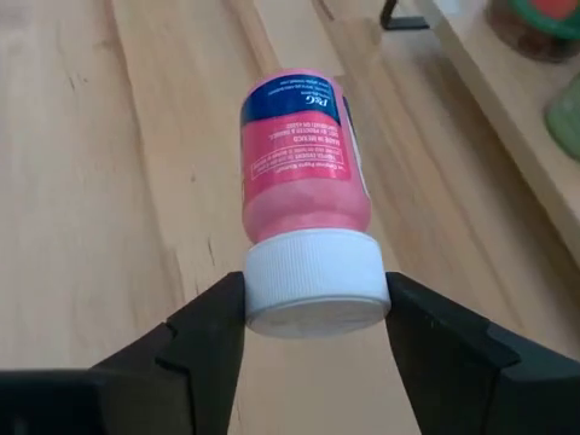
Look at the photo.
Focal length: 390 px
closer: the pink bottle at (303, 150) or the surface at (500, 103): pink bottle at (303, 150)
closer: the surface at (517, 150) or the surface at (225, 353): surface at (225, 353)
closer: the surface at (225, 114) or the surface at (282, 172): surface at (282, 172)
distance camera to the surface at (335, 340) (m): 0.18
depth reading for the surface at (133, 221) (m): 0.19
line length the surface at (335, 340) to the pink bottle at (303, 150) (m): 0.11
